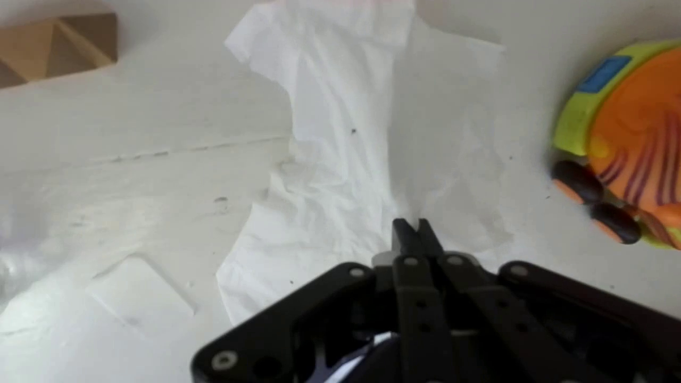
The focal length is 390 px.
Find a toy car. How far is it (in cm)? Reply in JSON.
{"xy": [618, 129], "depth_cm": 18.3}
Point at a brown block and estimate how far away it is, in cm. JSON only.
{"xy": [62, 46], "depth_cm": 16.0}
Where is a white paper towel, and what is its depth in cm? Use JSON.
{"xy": [384, 78], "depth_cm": 17.1}
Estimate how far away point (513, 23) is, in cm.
19.7
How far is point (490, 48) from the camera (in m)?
0.198
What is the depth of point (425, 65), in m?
0.191
